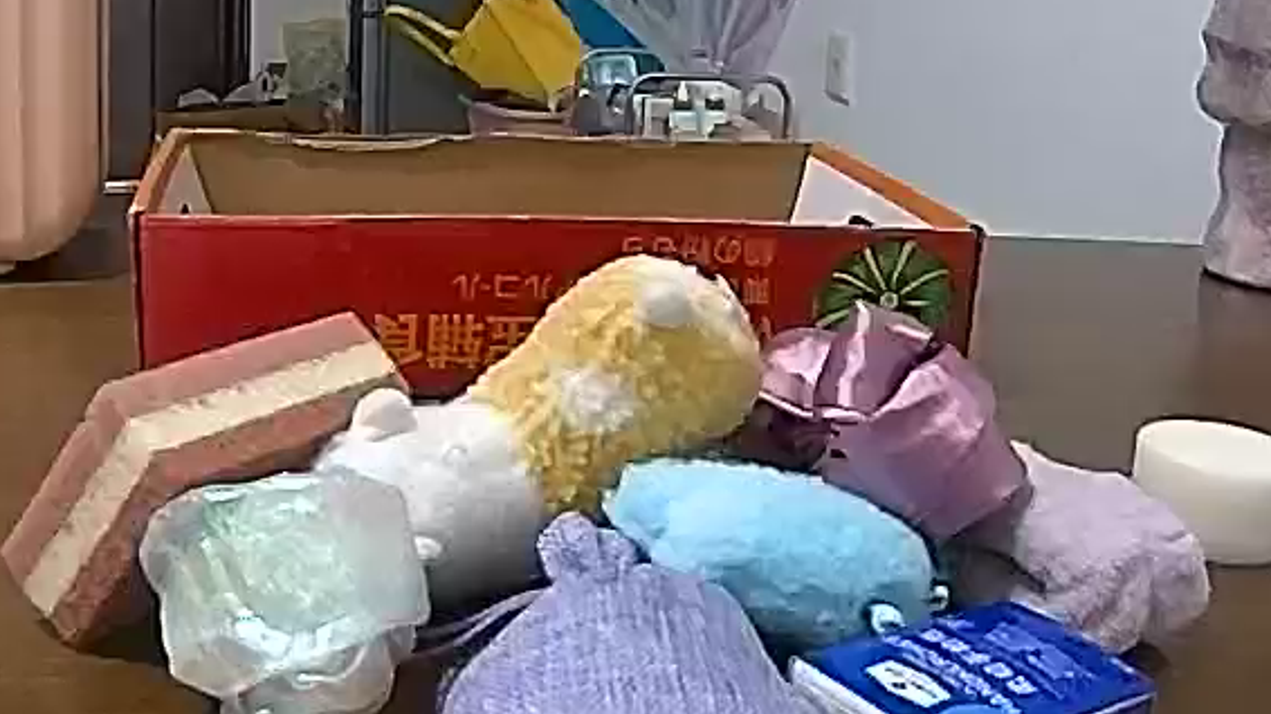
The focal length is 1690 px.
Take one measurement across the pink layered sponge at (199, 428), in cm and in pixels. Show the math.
Actual size ≈ 10.8 cm
Edge pixels: (21, 598), (313, 321)
Size in the image = √((313 - 21)² + (598 - 321)²) = 402 px
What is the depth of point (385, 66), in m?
3.364
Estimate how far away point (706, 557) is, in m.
0.404
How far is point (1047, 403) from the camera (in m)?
0.673
